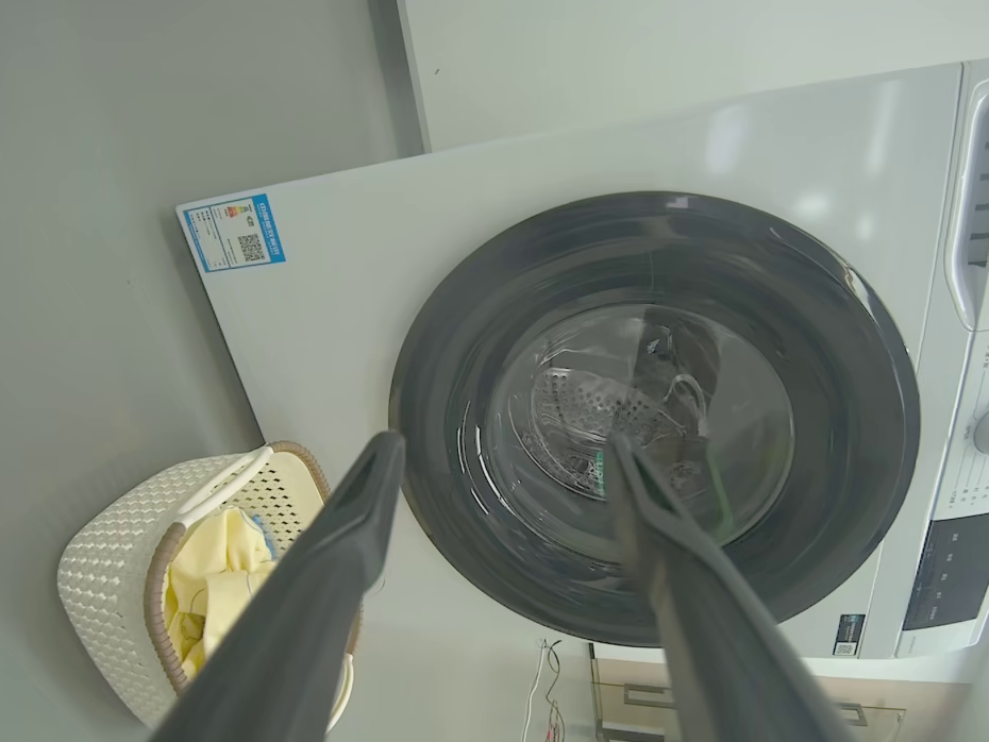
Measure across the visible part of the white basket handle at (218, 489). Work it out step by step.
True size ≈ 9.9 cm
Opposite edges: (179, 523), (270, 445)
Size in pixels = √((270 − 179)² + (523 − 445)²) = 120 px
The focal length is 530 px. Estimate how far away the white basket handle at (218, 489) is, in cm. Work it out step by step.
Depth = focal length × true size / size in pixels = 530 × 9.9 / 120 = 43.7 cm
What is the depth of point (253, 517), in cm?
57.1
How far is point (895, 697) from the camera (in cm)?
363.9
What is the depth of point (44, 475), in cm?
41.6
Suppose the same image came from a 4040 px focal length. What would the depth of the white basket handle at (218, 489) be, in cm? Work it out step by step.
Depth = focal length × true size / size in pixels = 4040 × 9.9 / 120 = 333.3 cm
